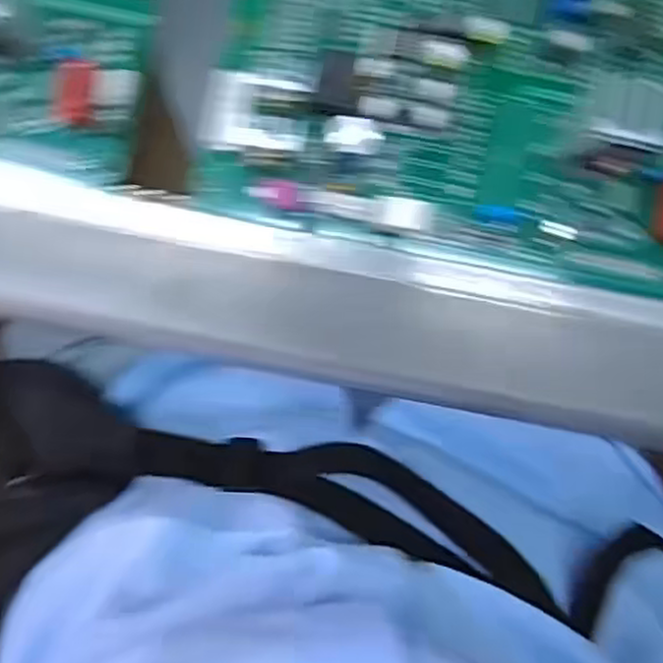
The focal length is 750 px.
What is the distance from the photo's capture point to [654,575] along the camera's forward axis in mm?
401

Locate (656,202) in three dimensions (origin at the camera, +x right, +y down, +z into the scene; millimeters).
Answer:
(111, -45, 261)

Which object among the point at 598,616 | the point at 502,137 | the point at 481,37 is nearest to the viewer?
the point at 481,37

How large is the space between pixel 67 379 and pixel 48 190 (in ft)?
0.60

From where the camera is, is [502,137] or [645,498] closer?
[502,137]

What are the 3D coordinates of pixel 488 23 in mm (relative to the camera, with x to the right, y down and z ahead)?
(50, -99, 233)

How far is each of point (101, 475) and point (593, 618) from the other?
0.24m

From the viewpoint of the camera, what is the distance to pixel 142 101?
9.86 inches

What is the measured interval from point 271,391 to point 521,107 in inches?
7.54

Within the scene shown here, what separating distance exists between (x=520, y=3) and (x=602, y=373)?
0.645 feet

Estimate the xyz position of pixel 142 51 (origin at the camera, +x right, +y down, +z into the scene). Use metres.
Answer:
(-0.067, -0.099, 0.249)

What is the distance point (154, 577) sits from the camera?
31.8 centimetres

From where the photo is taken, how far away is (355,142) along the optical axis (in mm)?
225

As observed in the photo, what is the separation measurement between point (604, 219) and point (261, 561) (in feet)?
0.61

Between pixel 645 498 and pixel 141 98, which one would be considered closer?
pixel 141 98

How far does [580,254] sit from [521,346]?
14.1 cm

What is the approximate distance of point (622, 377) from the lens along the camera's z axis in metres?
0.37

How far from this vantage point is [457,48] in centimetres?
23.7

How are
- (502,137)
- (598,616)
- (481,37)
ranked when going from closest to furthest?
(481,37)
(502,137)
(598,616)

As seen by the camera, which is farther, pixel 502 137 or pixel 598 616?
pixel 598 616

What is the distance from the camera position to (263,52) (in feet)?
0.82

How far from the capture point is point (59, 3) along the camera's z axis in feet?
0.80

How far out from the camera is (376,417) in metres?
0.40
